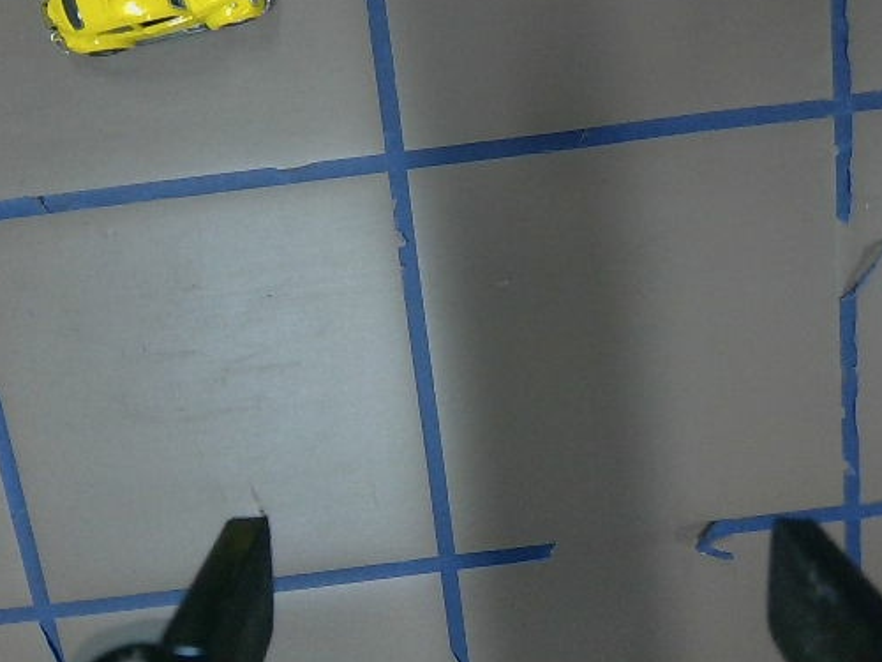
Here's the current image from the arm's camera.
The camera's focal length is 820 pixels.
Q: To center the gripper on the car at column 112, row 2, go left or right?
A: left
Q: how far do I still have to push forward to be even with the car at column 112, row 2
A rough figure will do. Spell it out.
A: twenty-five centimetres
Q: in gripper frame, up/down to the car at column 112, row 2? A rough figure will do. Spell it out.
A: up: fifteen centimetres
